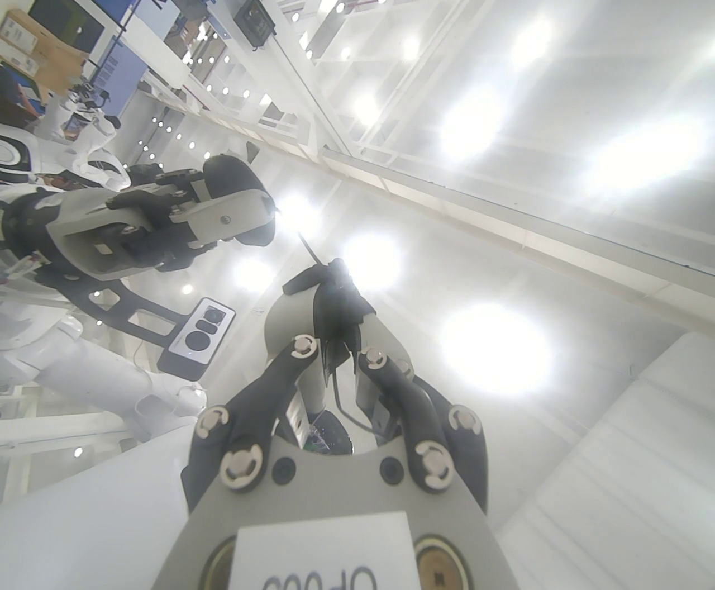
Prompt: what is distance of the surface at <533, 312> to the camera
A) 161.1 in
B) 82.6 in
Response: A)

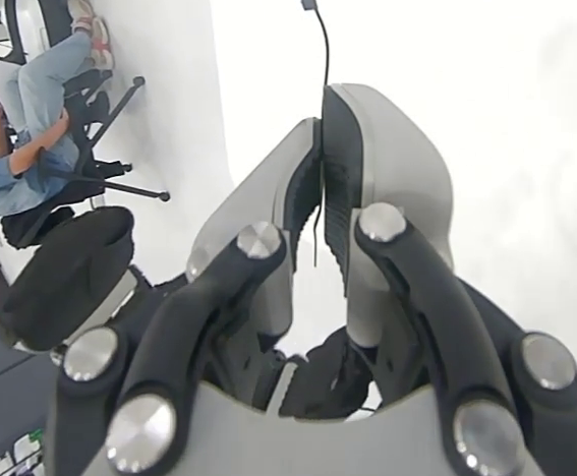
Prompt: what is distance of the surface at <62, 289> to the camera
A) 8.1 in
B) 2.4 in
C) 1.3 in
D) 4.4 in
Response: A)

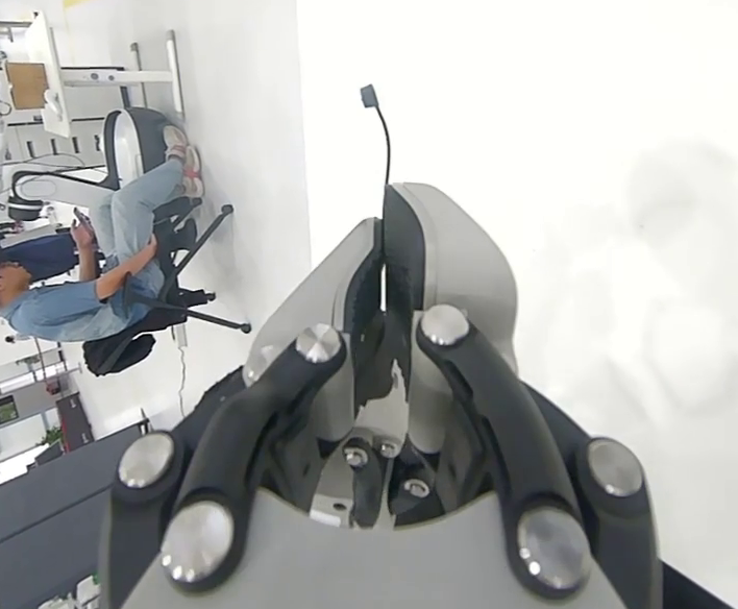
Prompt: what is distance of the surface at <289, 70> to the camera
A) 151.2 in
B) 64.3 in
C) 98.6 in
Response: B)

